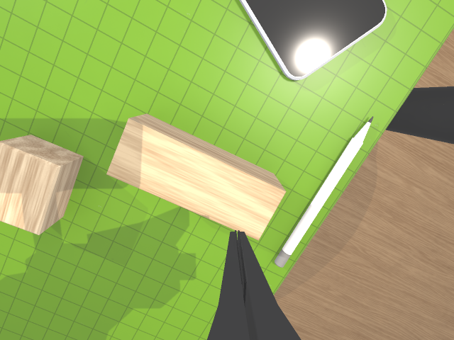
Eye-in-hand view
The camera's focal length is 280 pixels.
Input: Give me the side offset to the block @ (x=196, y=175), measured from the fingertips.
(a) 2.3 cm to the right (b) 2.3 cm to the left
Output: b
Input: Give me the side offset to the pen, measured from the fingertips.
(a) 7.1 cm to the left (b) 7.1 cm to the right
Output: b
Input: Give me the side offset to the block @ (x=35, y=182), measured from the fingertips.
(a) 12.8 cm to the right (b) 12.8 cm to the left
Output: b
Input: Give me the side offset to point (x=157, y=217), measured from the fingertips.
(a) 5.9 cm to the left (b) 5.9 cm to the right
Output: a
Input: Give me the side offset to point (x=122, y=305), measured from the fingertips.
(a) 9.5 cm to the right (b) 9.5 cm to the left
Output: b
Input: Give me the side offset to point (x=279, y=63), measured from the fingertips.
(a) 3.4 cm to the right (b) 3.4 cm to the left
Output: a
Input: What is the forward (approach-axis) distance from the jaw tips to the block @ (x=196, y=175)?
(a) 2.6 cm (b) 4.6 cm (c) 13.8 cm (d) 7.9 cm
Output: b
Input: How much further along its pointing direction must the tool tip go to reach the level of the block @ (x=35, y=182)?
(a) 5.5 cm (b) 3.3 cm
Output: a
